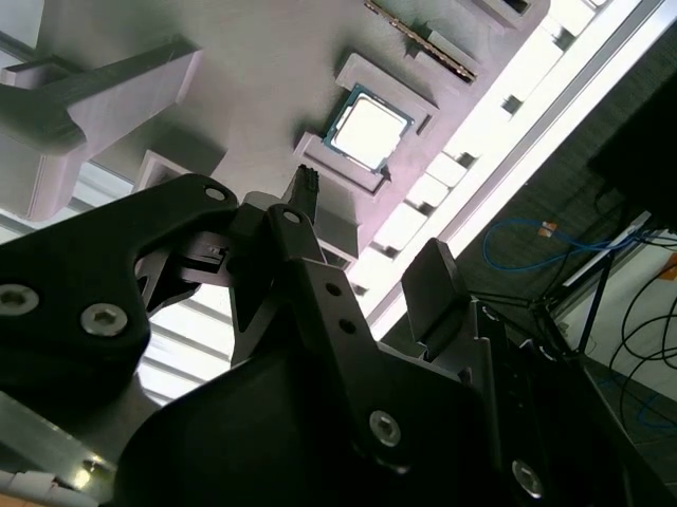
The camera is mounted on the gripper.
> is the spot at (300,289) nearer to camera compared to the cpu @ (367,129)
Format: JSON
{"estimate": true}
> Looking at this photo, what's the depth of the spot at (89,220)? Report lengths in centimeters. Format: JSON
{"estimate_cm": 8.2}
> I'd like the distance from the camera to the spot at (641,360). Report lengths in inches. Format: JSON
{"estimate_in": 54.4}
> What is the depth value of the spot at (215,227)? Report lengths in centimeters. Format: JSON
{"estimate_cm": 10.6}
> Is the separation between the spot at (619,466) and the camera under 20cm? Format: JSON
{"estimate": true}
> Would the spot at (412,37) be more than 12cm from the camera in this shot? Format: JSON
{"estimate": true}
